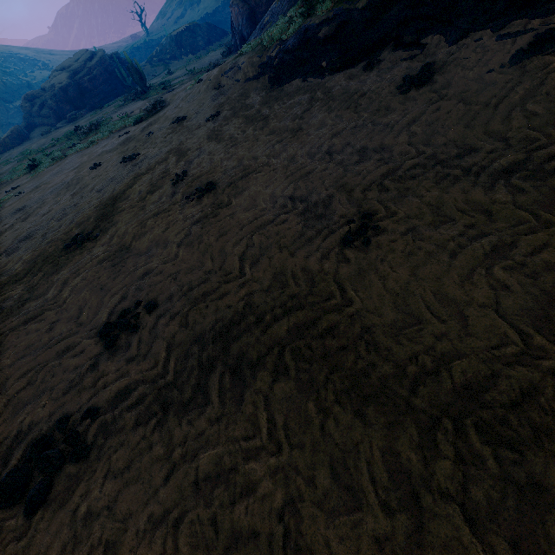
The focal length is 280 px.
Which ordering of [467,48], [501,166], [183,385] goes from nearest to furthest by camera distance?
1. [183,385]
2. [501,166]
3. [467,48]

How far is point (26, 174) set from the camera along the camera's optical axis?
49.1 ft

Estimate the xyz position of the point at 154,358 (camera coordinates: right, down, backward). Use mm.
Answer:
(-1333, 881, -3014)

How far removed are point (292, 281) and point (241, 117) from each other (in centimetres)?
719

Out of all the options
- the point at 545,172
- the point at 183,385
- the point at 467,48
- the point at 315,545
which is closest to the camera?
the point at 315,545

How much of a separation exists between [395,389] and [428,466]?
1.59 ft

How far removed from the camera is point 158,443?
92.0 inches

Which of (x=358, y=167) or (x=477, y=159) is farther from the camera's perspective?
(x=358, y=167)

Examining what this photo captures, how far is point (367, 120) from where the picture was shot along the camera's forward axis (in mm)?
5262

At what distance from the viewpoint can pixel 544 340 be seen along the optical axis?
194 centimetres

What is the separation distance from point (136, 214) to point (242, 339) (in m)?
4.67

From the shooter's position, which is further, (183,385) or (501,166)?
(501,166)

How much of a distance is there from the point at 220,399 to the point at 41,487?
1525 mm

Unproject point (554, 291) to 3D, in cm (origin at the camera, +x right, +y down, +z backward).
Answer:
(217, 11, -217)

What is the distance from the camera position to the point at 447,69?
489cm

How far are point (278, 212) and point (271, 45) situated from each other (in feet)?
31.0

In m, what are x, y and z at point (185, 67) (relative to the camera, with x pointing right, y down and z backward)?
(-10.51, -23.93, -31.58)

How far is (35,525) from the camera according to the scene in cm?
207

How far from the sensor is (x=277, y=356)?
2555 mm

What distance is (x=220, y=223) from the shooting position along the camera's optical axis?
4.56m

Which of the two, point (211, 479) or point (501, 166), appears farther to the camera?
point (501, 166)

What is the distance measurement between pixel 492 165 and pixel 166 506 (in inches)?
186

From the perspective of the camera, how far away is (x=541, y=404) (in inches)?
67.9
